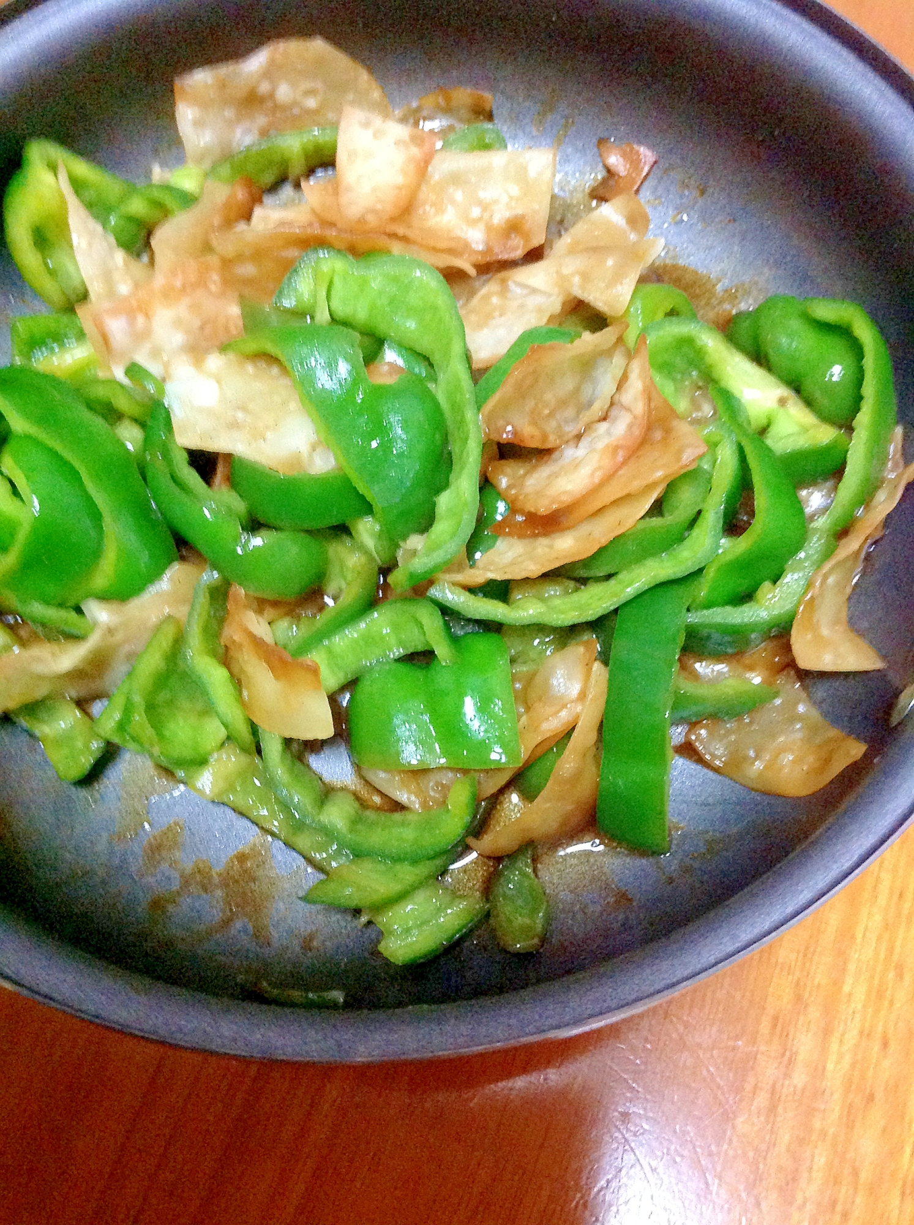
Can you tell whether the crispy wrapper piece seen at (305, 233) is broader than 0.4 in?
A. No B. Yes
B. Yes
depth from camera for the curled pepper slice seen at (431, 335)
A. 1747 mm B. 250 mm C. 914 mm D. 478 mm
B. 250 mm
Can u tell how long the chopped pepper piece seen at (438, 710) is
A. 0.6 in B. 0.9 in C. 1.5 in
C. 1.5 in
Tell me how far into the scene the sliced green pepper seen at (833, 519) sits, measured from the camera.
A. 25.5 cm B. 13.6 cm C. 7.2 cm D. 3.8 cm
A. 25.5 cm
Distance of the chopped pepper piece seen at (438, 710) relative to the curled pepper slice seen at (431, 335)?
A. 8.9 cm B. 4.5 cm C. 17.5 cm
A. 8.9 cm
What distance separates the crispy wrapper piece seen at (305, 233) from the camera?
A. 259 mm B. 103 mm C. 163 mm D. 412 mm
A. 259 mm
